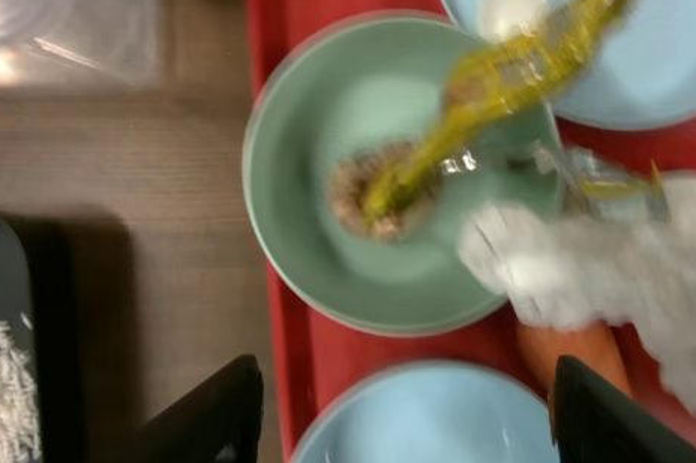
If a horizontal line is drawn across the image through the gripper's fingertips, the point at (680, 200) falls above it.
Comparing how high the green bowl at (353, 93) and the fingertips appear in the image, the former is higher.
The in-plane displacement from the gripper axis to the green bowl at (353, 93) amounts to 2.5 cm left and 2.4 cm up.
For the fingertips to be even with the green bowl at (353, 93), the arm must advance 14.1 cm.
